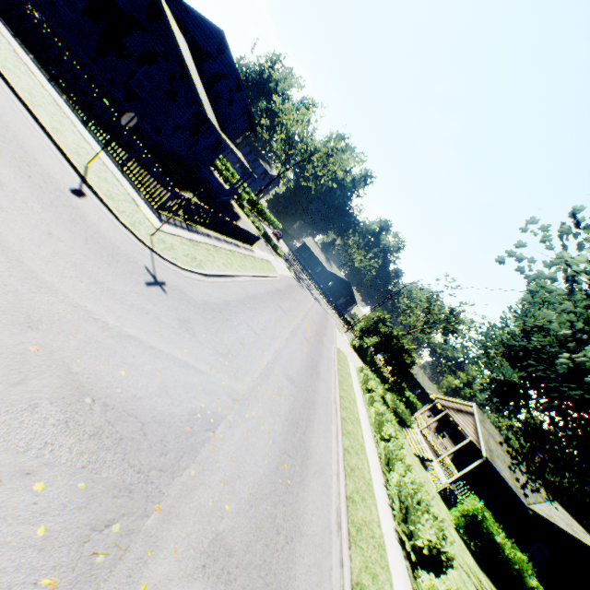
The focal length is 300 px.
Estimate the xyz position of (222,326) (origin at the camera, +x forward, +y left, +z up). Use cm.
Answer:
(1029, 252, -111)

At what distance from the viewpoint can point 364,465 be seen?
1255cm

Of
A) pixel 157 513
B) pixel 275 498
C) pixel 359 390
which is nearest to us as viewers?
pixel 157 513

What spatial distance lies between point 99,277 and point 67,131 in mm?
7474

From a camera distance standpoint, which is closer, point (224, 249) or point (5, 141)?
point (5, 141)

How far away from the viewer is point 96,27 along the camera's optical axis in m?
17.2

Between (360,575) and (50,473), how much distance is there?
24.0ft

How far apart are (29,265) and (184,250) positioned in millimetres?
6937

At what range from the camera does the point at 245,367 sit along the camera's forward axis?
966 cm

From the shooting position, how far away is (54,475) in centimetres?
351

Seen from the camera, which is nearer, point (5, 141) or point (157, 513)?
point (157, 513)

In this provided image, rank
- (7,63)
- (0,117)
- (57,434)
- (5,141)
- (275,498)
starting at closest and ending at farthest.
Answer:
(57,434)
(275,498)
(5,141)
(0,117)
(7,63)

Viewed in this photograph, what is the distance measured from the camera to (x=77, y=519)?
3.41 m

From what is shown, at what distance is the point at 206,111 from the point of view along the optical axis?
18.6m

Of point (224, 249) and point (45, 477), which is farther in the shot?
point (224, 249)

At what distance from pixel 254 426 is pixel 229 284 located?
26.1ft

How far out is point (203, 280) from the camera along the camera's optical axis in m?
11.7

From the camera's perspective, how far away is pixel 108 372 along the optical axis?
5.10 meters

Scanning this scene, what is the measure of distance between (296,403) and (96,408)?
305 inches

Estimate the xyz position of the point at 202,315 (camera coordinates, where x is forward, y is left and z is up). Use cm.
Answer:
(957, 301, -67)

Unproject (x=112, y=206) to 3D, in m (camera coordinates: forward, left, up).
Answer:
(9.30, 5.77, 2.81)

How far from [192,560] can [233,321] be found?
26.0ft

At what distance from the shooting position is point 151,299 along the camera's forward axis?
776 cm
